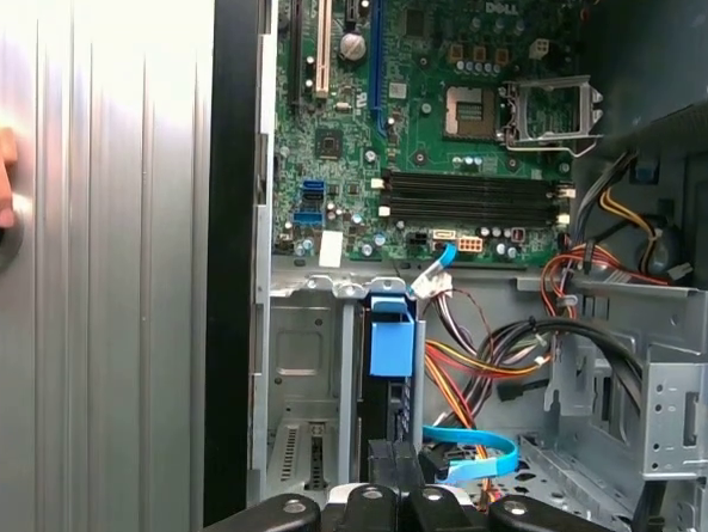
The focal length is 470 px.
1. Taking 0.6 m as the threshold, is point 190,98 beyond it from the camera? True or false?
false
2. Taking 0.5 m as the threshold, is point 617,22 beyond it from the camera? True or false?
false
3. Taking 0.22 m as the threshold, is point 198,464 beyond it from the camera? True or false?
true
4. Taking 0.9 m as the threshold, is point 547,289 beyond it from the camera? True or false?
false
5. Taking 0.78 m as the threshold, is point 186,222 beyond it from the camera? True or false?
false
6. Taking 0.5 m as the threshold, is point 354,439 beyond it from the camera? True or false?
false
